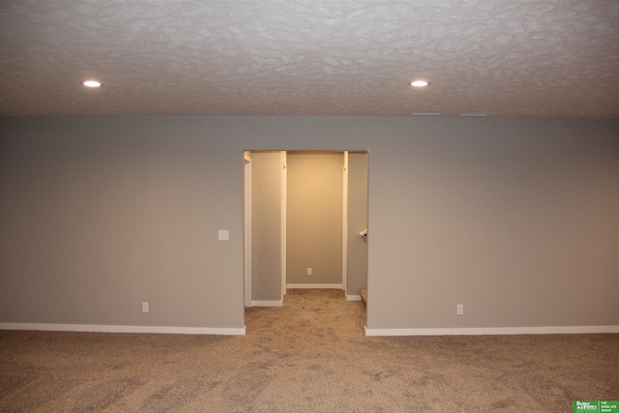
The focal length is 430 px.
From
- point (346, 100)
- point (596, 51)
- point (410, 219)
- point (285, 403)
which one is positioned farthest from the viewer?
point (410, 219)

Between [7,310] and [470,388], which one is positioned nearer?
[470,388]

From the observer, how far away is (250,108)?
14.3ft

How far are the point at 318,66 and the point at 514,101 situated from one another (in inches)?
80.5

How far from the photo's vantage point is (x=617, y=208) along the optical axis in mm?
4891

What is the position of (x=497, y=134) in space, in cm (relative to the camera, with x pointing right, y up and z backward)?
(208, 79, -481)

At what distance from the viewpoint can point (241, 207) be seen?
479 cm

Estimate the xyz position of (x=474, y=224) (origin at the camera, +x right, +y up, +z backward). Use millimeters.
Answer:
(1828, -204, -4816)

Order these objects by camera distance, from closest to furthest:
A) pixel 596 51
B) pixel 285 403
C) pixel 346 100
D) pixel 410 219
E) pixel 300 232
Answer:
pixel 596 51
pixel 285 403
pixel 346 100
pixel 410 219
pixel 300 232

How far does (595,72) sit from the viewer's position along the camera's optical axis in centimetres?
299

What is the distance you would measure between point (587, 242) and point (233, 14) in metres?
4.65

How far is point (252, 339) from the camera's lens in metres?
4.66

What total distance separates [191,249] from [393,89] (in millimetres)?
2773

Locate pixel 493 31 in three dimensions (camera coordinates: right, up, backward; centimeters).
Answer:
(97, 92, -229)

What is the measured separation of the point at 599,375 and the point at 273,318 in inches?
135

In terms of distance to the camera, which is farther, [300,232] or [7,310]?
[300,232]

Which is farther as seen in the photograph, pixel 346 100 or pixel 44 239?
pixel 44 239

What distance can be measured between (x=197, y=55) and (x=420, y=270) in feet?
10.8

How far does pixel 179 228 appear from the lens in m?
4.84

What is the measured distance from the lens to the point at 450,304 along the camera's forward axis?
189 inches

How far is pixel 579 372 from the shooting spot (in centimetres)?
379

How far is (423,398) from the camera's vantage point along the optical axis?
3.34 meters

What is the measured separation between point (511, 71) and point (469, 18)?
3.35 ft
